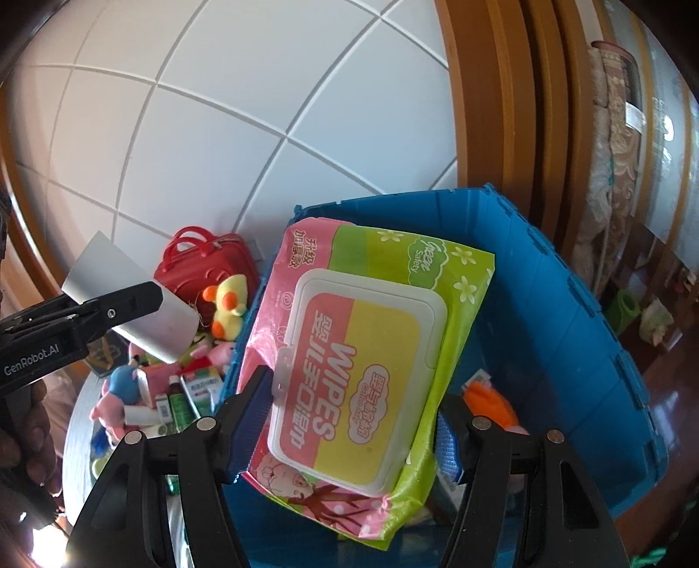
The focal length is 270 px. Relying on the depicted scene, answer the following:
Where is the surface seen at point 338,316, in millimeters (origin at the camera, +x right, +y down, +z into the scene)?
(-3, 8, 100)

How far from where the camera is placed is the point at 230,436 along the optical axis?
2.60 inches

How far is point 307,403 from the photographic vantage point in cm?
10.0

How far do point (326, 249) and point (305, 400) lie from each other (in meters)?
0.06

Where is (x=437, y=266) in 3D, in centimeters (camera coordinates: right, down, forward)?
(3.5, -1.1, 9.8)

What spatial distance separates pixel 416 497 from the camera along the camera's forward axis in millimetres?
84

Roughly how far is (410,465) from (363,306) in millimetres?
66

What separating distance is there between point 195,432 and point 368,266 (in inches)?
3.39

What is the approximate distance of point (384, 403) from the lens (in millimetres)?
92

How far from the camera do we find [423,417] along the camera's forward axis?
0.292 feet

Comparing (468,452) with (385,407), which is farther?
(385,407)

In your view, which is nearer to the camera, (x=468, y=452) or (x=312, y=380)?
(x=468, y=452)

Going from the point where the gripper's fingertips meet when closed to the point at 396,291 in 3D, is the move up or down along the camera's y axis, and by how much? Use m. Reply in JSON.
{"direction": "up", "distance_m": 0.038}

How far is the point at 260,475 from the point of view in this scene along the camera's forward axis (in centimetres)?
10.4

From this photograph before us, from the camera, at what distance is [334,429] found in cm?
9.5

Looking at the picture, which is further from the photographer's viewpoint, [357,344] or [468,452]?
[357,344]

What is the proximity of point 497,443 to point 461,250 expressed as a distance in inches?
2.85

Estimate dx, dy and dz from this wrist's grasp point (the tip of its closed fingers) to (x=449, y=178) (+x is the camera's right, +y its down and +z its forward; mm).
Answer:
(198, -261, 328)

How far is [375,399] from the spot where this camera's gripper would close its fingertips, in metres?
0.04

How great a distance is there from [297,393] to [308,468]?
3.5 centimetres

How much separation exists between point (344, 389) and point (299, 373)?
19mm

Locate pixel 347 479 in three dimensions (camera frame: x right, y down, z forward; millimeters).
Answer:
(0, 76, 91)

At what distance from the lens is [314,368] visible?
10.0cm

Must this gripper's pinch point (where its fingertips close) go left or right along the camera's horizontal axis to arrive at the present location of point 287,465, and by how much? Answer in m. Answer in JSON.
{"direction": "left", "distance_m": 0.029}

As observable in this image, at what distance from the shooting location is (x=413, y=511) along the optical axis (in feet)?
0.28
